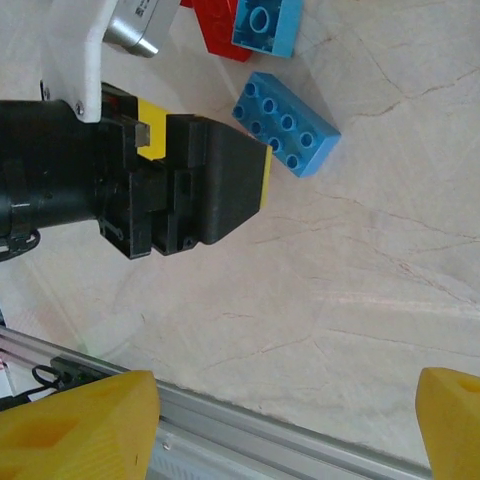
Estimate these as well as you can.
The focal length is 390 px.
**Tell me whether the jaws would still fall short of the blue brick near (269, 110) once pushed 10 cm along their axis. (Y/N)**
Y

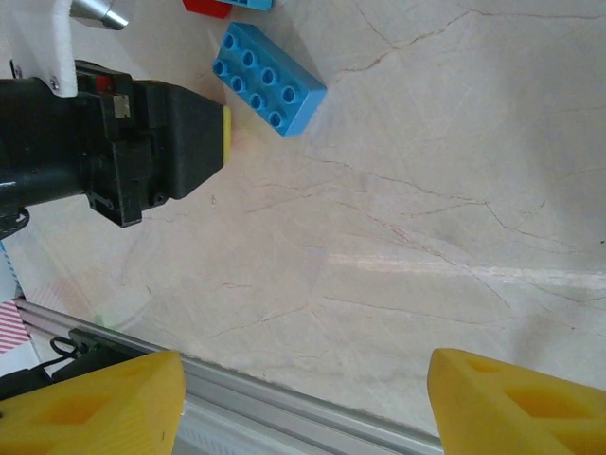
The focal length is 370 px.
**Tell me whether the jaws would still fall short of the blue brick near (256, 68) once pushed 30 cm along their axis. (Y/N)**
N

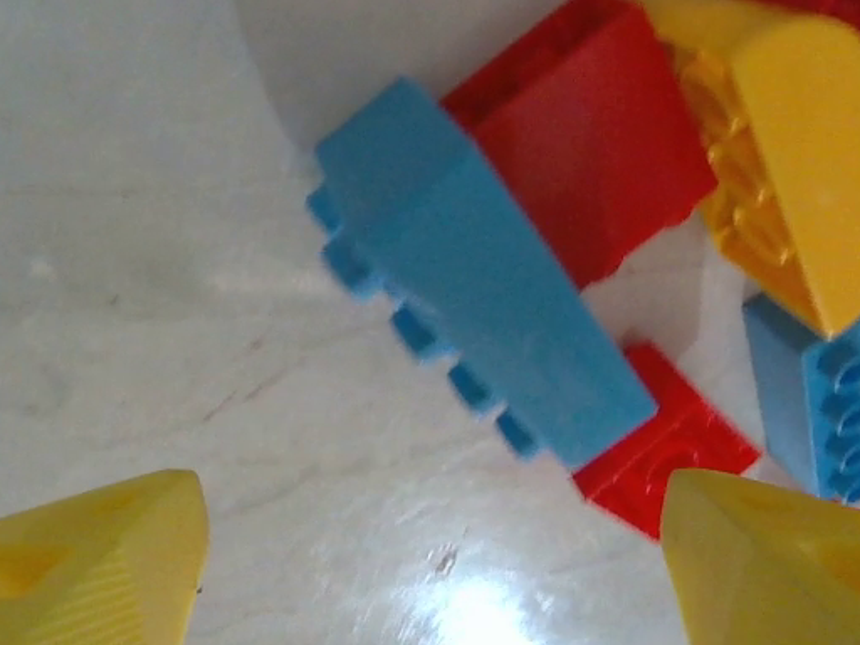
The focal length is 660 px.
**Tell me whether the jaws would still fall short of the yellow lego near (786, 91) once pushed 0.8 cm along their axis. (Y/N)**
Y

